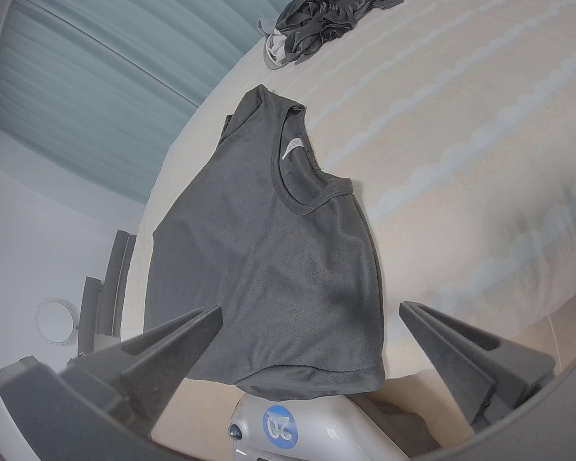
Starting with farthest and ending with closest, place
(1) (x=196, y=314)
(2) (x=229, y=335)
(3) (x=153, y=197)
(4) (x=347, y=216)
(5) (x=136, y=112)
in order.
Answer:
(5) (x=136, y=112), (3) (x=153, y=197), (2) (x=229, y=335), (4) (x=347, y=216), (1) (x=196, y=314)

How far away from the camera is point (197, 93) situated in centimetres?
134.1

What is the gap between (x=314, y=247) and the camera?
0.16 meters

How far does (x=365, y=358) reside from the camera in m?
0.11

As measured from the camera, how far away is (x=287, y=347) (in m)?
0.15

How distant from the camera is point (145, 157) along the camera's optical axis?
1.79 metres

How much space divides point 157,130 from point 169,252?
1800mm

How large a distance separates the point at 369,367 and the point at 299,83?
0.39 metres

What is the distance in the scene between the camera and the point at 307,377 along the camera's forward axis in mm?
129

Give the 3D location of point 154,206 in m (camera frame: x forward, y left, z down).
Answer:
(0.876, 0.669, -0.106)

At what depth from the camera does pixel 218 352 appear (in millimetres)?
223

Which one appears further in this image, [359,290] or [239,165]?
[239,165]

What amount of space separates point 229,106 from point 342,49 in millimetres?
412

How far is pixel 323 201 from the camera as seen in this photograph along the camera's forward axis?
0.518 ft

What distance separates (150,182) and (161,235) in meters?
2.11

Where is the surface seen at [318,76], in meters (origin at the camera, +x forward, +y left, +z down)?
(0.253, -0.045, -0.245)

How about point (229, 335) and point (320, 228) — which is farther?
point (229, 335)

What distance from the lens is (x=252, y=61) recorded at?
0.64 metres

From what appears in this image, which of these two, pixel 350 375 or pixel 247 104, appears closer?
pixel 350 375

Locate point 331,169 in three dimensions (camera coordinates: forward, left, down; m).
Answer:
(0.181, -0.042, -0.059)

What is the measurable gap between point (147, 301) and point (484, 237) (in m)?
0.70

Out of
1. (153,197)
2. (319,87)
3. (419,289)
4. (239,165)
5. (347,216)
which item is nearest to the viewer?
(419,289)

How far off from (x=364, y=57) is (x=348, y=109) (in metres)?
0.11
